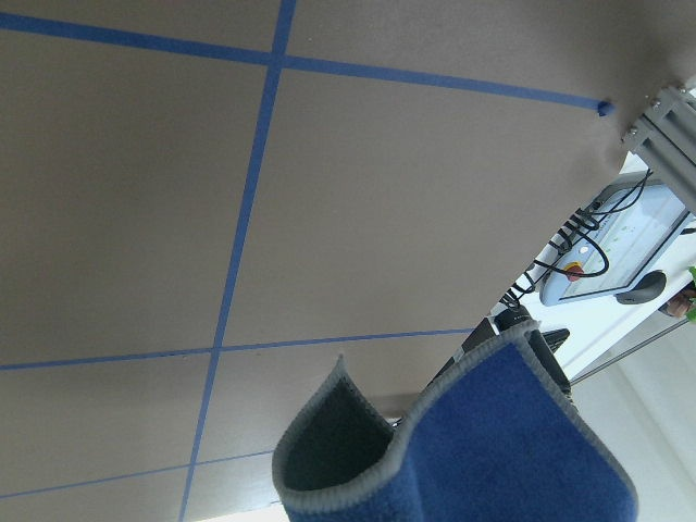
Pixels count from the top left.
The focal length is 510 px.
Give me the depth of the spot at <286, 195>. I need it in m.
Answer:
0.463 m
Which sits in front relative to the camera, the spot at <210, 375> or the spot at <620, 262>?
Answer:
the spot at <210, 375>
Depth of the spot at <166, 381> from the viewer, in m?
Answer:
0.658 m
